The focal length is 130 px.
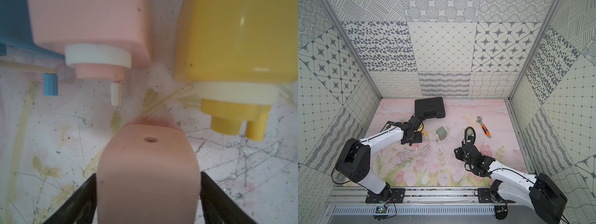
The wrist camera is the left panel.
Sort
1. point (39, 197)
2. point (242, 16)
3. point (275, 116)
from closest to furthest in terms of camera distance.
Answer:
1. point (242, 16)
2. point (275, 116)
3. point (39, 197)

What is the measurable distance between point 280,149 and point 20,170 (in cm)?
30.1

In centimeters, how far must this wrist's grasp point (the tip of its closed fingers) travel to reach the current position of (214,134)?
8.0

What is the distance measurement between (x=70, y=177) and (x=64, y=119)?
0.221 feet

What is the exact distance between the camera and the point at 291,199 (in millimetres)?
135

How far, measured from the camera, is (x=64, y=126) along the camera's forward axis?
14.5 cm

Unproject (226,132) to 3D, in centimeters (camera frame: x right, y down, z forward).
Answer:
(3.9, 0.9, 6.3)

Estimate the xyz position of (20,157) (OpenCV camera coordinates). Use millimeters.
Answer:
(-160, 53, 157)

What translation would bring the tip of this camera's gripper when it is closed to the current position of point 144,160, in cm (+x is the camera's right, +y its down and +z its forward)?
(-0.2, -2.6, -3.5)

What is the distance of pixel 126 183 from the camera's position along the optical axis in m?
0.062

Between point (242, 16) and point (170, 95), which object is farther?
point (170, 95)

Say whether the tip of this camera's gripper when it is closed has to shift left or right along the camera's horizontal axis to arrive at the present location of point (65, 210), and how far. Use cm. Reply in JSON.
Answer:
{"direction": "left", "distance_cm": 4.2}

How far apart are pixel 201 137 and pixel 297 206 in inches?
4.84

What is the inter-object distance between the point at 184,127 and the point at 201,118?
19mm

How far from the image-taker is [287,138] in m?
0.125

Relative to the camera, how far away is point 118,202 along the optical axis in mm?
63

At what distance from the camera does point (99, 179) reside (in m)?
0.062

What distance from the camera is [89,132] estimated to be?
143 mm

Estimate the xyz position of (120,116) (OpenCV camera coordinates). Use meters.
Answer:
(-0.031, 0.004, 0.137)

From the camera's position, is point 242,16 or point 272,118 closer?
point 242,16

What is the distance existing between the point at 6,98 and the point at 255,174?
0.290 metres

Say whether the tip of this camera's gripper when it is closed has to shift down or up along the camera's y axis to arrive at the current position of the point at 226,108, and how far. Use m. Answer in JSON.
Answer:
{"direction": "up", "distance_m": 0.050}

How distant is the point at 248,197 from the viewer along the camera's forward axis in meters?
0.139

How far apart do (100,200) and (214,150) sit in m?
0.117

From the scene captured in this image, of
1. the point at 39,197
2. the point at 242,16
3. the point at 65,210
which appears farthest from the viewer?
the point at 39,197

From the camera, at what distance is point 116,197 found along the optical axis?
2.48 inches
